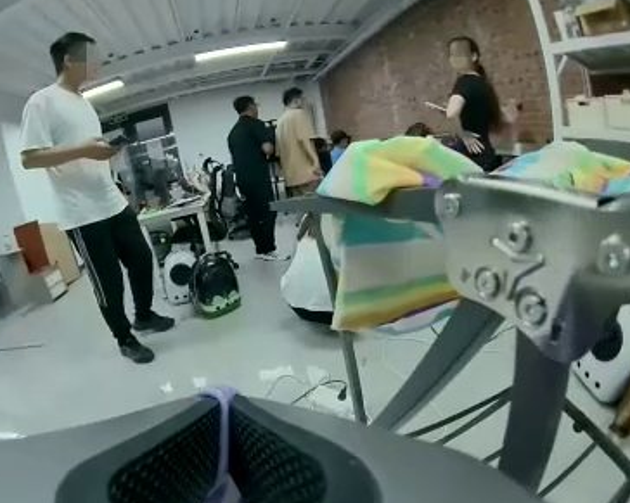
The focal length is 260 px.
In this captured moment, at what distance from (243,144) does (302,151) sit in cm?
54.0

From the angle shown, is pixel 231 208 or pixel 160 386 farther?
pixel 231 208

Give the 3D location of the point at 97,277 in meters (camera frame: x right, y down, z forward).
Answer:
(-1.071, 0.122, 0.994)

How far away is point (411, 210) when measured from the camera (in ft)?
0.531

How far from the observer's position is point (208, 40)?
8.975 ft

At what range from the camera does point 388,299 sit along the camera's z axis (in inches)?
14.59

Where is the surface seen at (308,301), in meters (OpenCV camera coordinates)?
(-0.024, 0.243, 1.276)

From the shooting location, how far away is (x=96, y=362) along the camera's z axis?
1.125m

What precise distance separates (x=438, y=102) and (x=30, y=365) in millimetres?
4304

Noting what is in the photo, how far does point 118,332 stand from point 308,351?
1073mm

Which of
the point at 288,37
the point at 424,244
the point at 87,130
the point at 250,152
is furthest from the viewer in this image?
the point at 288,37

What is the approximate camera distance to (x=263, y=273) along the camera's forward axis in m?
2.300

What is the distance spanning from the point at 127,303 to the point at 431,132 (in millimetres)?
3589

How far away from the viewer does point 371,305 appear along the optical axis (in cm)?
35.4

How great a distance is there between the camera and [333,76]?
4324 mm

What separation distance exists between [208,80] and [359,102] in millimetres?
2500

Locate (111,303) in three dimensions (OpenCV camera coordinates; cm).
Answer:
(-104.5, 27.2, 106.2)

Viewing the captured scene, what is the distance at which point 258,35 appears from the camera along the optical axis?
2.951 m

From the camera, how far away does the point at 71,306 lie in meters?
1.791

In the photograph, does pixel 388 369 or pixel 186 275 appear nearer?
pixel 388 369

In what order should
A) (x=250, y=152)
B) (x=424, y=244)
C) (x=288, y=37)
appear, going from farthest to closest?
1. (x=288, y=37)
2. (x=250, y=152)
3. (x=424, y=244)

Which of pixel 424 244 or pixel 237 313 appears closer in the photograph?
pixel 424 244

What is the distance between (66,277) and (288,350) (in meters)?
3.194
